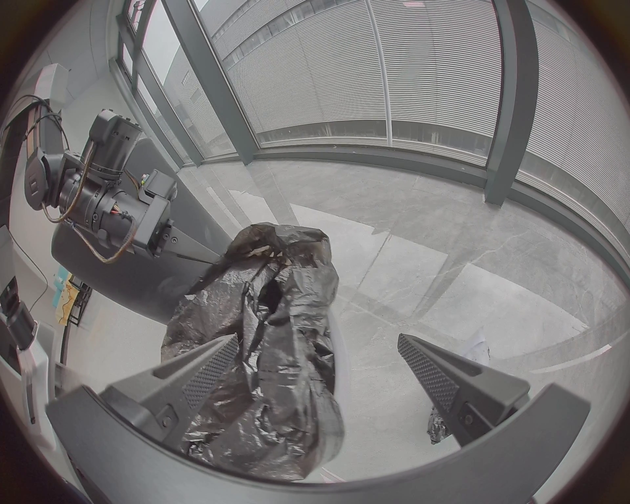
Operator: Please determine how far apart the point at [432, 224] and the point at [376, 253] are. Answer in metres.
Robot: Somewhere around 0.200m.
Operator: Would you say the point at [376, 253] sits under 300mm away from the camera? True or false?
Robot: false
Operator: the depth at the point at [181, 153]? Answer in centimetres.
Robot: It's 251.0cm away.
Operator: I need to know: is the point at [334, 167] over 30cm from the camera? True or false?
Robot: true
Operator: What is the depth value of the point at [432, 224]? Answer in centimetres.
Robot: The depth is 42.5cm.
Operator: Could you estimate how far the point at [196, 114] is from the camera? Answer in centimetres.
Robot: Around 125.2cm.
